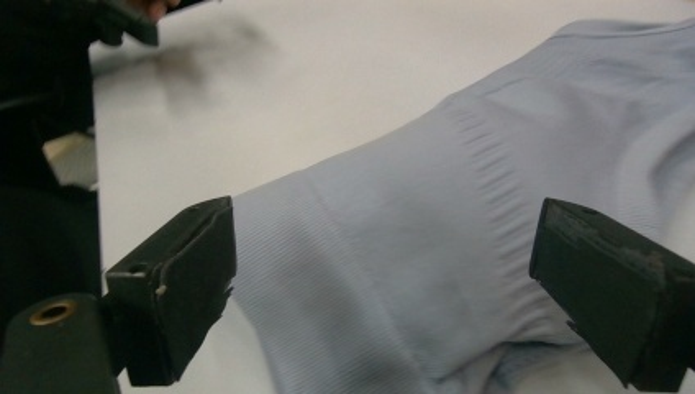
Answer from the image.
How far apart, point to point, are the spot at (595, 366) and the spot at (607, 324)? [centimetres] About 10.2 centimetres, straight-line.
Please compare the spot at (607, 324) and the spot at (284, 36) and say which is nearer to the camera. The spot at (607, 324) sits closer.
Where along the depth axis is the spot at (217, 373), counting from the camera? [centimetres] I'd estimate 16.9 centimetres.
